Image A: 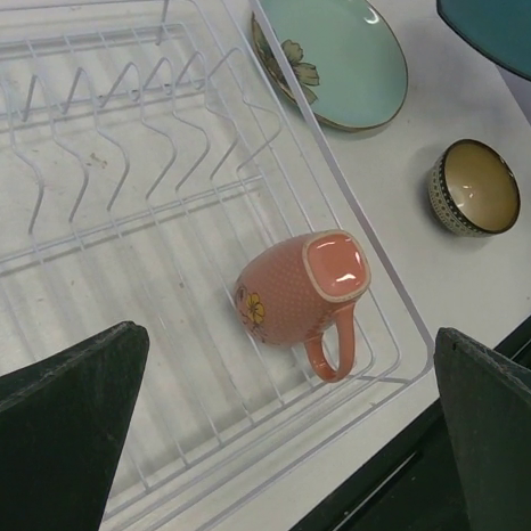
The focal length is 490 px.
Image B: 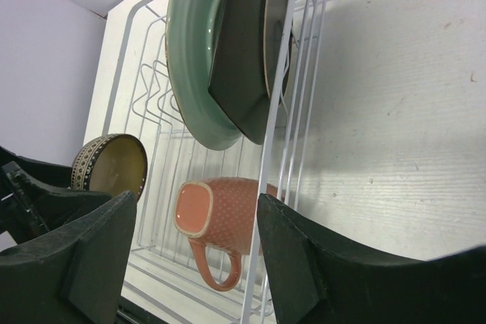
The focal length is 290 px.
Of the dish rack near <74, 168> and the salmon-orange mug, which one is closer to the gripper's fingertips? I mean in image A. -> salmon-orange mug
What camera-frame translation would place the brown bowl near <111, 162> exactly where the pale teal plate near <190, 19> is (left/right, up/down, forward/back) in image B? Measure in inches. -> right: 3.9, then up: 4.4, then back: 4.7
